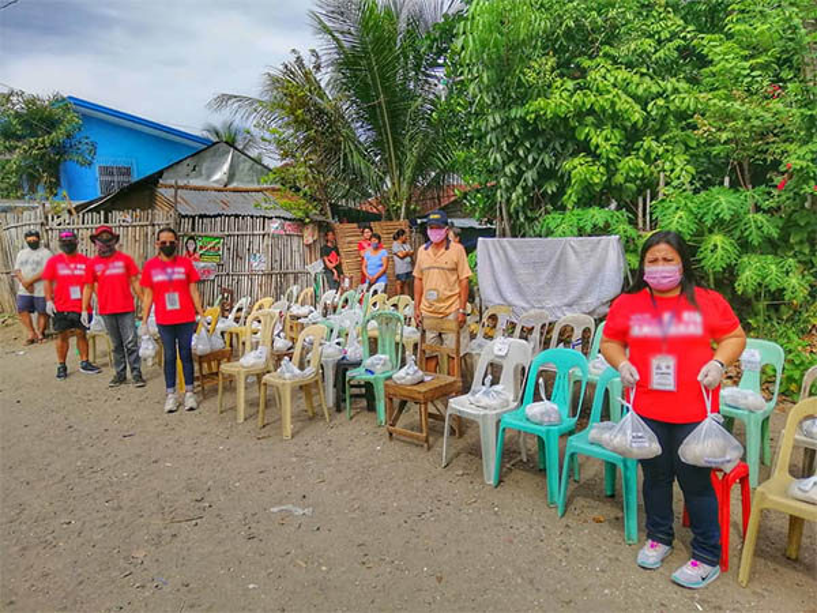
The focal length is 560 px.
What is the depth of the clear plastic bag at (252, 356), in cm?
569.9
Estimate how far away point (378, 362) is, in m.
5.430
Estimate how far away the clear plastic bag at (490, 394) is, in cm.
410.5
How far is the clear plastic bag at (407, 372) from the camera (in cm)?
471.9
